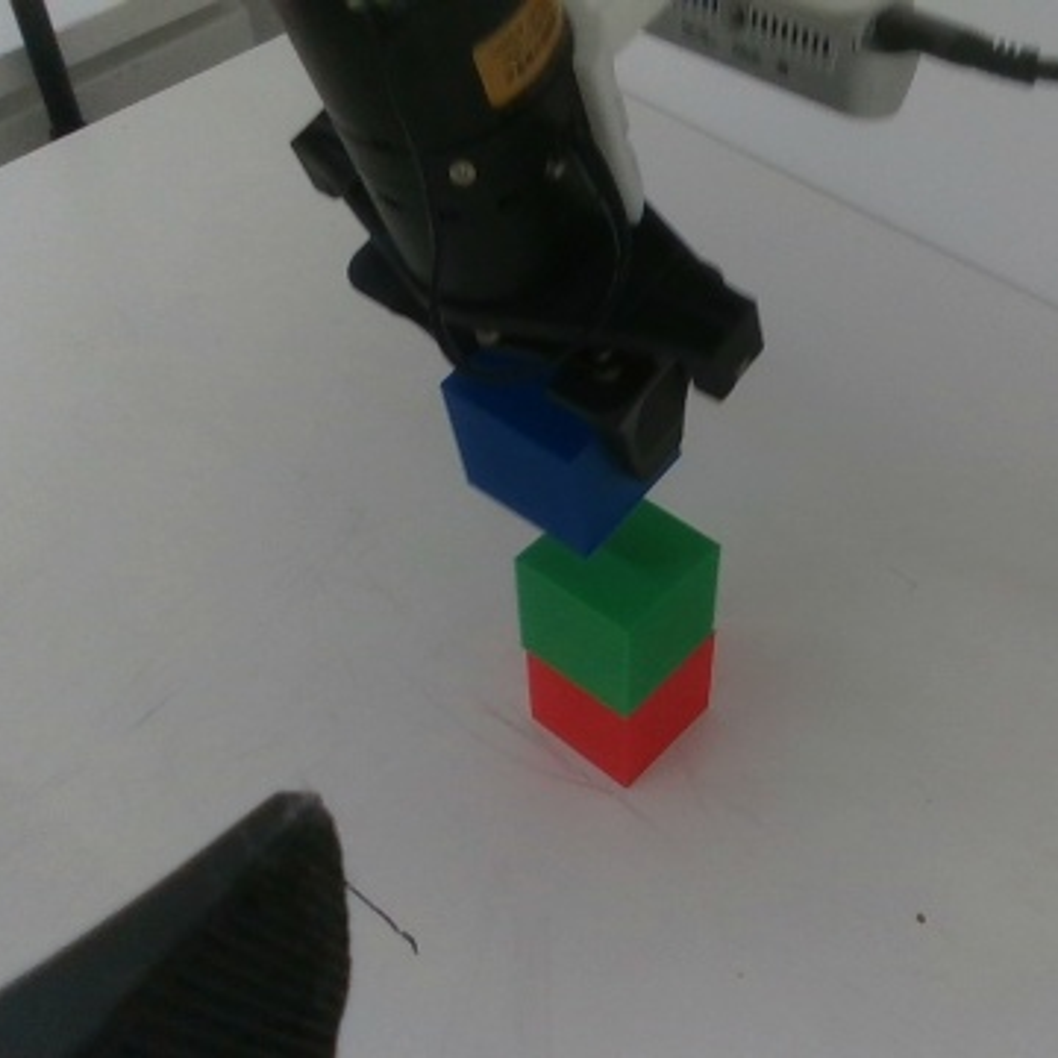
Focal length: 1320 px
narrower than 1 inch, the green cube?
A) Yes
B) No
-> B
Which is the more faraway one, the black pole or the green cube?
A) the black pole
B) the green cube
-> A
